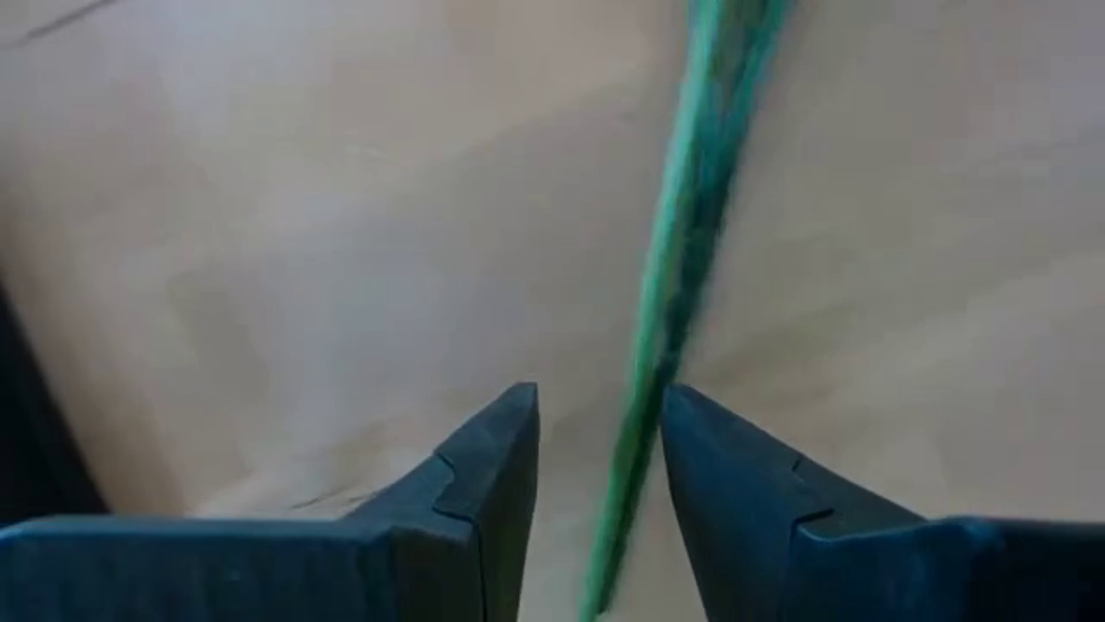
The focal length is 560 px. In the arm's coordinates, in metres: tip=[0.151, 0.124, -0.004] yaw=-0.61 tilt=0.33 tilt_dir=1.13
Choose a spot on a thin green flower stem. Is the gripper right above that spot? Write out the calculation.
Thin green flower stem: at (681, 206)
Where the gripper would land: (606, 400)
Offset right in the picture ≈ 0.017 m
Offset up in the picture ≈ 0.042 m
Picture right, in the arm's axes = (cos(yaw), sin(yaw)) = (cos(-0.61), sin(-0.61)) = (0.820, -0.573)
Picture up, in the arm's axes = (-sin(yaw), cos(yaw)) = (0.573, 0.820)
Move = offset right · picture right + offset up · picture up = 0.017 · (0.820, -0.573) + 0.042 · (0.573, 0.820) = (0.038, 0.025) m
Target = tip + move = (0.151, 0.124) + (0.038, 0.025) = (0.189, 0.149) m
Length of the move = √(0.038² + 0.025²) = 0.045 m
Lined up (within 0.02 m)? 0.045 ≥ 0.02, so no
